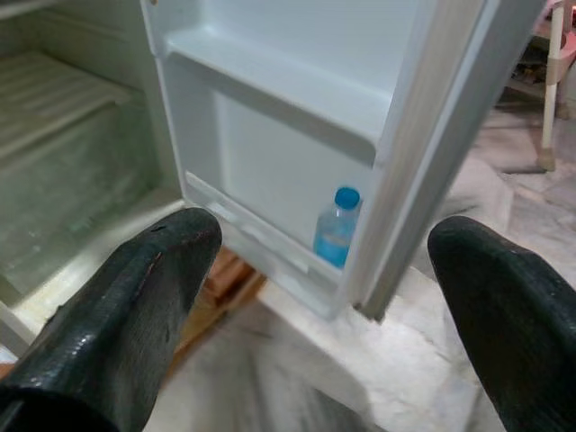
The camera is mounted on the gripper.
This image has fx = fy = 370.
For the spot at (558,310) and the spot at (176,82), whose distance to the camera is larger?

the spot at (176,82)

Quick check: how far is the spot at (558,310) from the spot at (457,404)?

901 millimeters

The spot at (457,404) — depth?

793 millimeters

